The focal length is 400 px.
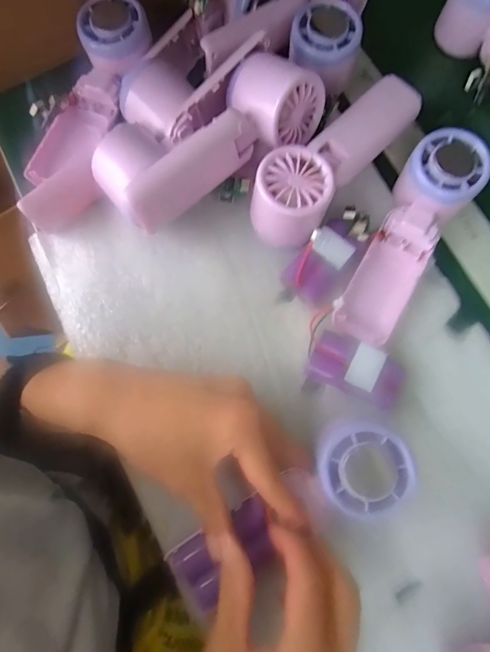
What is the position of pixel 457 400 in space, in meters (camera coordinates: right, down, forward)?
(0.158, 0.056, 0.294)

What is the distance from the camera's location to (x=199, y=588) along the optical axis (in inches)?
9.77

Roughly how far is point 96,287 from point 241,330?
0.118 metres

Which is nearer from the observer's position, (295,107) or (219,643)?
(219,643)

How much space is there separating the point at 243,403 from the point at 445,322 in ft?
0.581

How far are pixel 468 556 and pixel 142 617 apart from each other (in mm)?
266

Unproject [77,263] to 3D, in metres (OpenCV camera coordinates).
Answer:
(-0.134, -0.050, 0.318)

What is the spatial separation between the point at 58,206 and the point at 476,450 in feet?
1.190

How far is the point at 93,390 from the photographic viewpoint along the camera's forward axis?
0.767 feet

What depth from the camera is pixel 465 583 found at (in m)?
0.258

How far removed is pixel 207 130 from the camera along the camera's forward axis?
10.60 inches

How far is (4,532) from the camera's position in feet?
0.841

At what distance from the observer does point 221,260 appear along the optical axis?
311mm

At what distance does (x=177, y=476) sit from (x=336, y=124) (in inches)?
10.84

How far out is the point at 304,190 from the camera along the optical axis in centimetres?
27.2

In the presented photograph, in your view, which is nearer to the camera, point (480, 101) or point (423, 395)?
point (423, 395)

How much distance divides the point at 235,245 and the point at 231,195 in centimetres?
4.0

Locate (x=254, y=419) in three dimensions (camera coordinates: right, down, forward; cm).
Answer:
(0.5, 5.5, 23.1)

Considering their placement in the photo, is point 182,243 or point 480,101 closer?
point 182,243

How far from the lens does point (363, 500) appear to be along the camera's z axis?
22.8 centimetres

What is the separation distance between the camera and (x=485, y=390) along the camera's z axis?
0.293m

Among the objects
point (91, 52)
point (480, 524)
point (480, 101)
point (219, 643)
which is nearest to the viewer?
point (219, 643)

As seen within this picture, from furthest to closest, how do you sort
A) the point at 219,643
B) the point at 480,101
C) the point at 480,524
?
the point at 480,101
the point at 480,524
the point at 219,643
